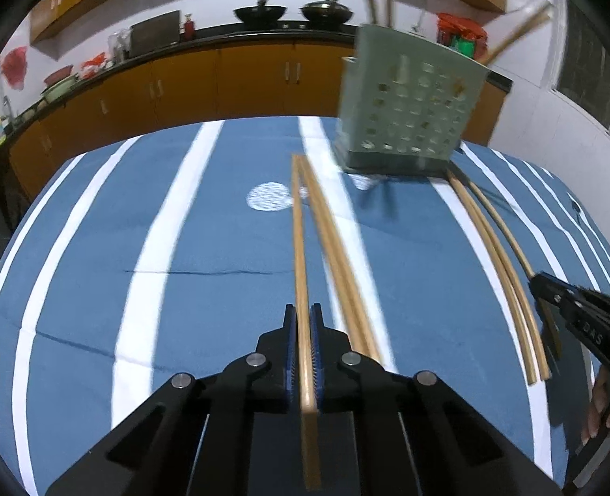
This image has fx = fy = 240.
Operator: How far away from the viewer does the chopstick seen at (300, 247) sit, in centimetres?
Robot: 15 cm, roughly.
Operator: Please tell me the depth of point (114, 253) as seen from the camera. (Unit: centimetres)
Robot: 15 cm.
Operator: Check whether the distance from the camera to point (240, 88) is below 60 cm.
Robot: No
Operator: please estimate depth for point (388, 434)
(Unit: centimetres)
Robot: About 4 cm.
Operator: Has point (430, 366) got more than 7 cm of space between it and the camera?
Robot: Yes
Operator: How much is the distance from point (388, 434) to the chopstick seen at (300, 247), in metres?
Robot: Estimated: 0.12 m.
